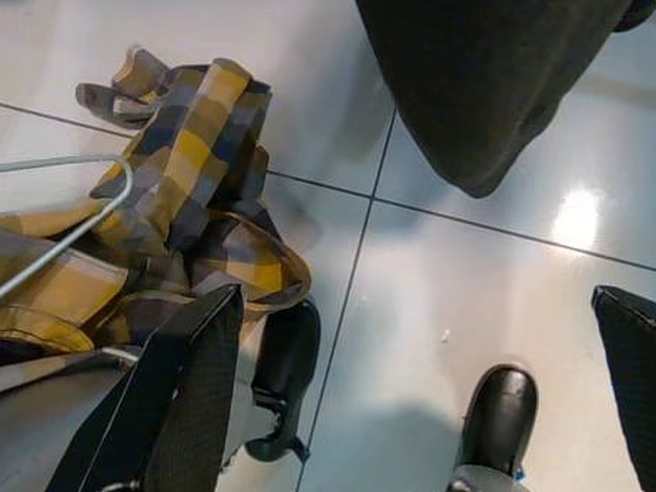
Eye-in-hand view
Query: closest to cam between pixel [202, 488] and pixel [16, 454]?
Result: That would be pixel [202, 488].
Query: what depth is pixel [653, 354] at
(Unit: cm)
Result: It's 9.0 cm away.
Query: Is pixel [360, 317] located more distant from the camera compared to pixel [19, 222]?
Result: Yes.
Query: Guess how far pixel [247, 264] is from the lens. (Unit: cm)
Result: It's roughly 63.4 cm from the lens.
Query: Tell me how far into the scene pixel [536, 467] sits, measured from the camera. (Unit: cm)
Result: It's 63.5 cm away.
